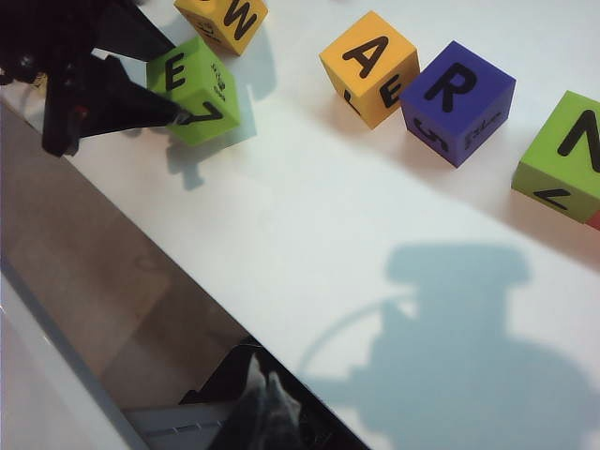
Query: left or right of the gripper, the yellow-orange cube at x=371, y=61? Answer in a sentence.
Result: Relative to my fingers, the yellow-orange cube at x=371, y=61 is on my right.
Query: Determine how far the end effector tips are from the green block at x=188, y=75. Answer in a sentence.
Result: Distance from the claw tips to the green block at x=188, y=75 is estimated at 0.271 m.
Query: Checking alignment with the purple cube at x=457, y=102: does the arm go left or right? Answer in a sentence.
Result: The lateral correction needed for the purple cube at x=457, y=102 is to the right.
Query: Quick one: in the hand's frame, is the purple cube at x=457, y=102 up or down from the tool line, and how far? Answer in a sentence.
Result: In the eye-in-hand camera, the up/down gap between the gripper's aim and the purple cube at x=457, y=102 is 0.006 m up.
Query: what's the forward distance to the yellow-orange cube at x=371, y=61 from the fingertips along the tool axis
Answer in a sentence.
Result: Along the gripper's pointing direction, the yellow-orange cube at x=371, y=61 lies ahead of the fingertips by 0.251 m.
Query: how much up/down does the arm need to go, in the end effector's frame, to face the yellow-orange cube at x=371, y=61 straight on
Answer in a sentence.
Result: The up/down move of the end effector in its own frame that lines it up with the yellow-orange cube at x=371, y=61 is 0.023 m up.
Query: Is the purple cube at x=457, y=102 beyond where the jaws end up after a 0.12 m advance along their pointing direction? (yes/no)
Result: Yes
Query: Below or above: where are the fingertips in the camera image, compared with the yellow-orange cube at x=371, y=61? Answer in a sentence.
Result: The fingertips appear below the yellow-orange cube at x=371, y=61 in the camera image.
